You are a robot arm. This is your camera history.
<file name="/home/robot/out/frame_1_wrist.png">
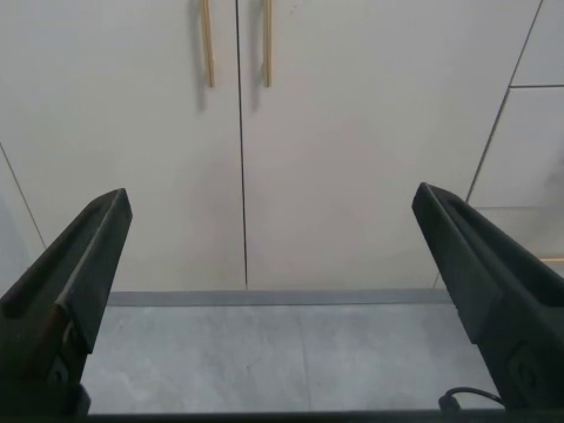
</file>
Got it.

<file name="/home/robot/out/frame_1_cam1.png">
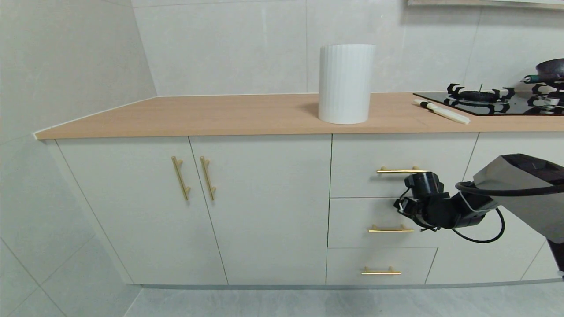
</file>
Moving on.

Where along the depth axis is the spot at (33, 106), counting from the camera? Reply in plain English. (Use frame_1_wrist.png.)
Maybe 551 mm.

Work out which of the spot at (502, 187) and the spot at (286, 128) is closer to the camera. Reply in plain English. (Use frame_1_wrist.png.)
The spot at (286, 128), I think.

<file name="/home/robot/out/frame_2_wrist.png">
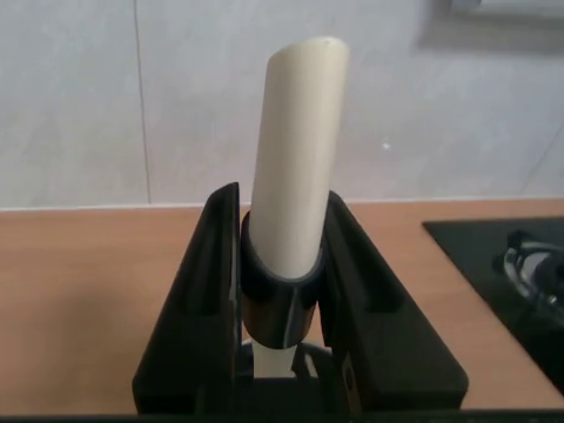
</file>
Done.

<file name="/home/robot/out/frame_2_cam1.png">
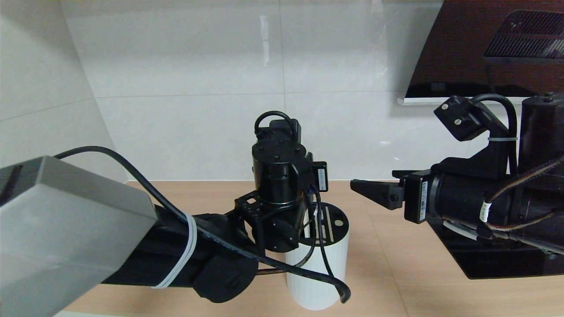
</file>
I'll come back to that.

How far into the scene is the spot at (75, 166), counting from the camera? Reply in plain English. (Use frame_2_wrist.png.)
That's 617 mm.

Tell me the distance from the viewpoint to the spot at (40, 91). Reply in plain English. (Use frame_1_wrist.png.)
It's 539 mm away.

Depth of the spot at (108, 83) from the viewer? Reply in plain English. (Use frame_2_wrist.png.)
About 547 mm.

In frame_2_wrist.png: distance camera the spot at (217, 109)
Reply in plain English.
It's roughly 615 mm from the lens.

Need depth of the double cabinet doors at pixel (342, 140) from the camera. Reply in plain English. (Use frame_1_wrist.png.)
Roughly 642 mm from the viewpoint.

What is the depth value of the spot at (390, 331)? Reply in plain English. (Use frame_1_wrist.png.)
Estimated at 920 mm.

